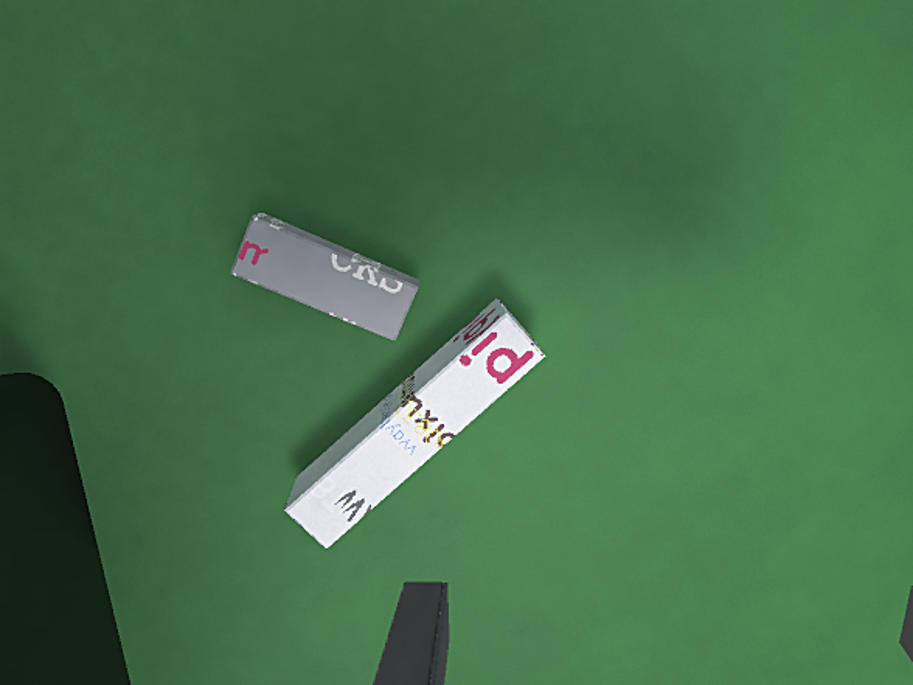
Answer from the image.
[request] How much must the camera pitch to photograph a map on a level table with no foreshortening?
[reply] 13 degrees.
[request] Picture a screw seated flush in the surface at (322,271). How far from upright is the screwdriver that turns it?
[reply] 0 degrees.
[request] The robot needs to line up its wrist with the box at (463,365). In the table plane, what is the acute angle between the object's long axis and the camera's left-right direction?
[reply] 42 degrees.
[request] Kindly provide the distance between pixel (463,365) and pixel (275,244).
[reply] 0.063 metres.
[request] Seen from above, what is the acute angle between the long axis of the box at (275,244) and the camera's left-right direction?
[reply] 24 degrees.
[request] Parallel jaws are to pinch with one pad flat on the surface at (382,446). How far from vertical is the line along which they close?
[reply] 0 degrees.
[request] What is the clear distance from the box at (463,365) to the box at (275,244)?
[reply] 0.014 metres.
